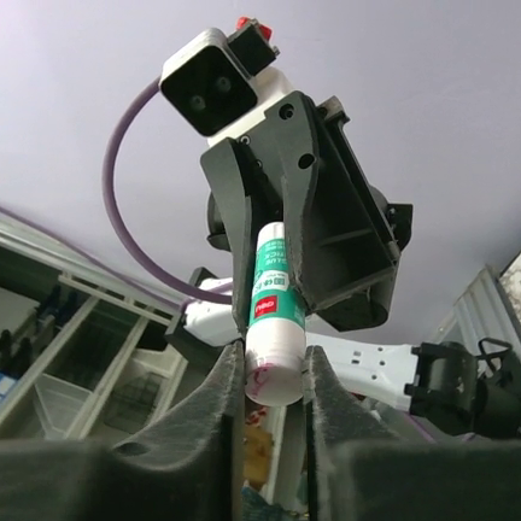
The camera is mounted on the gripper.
**Question:** What's the horizontal offset of the white glue stick from the tool tip in this view in mm? Format: JSON Positive means left.
**Answer:** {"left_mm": 2}

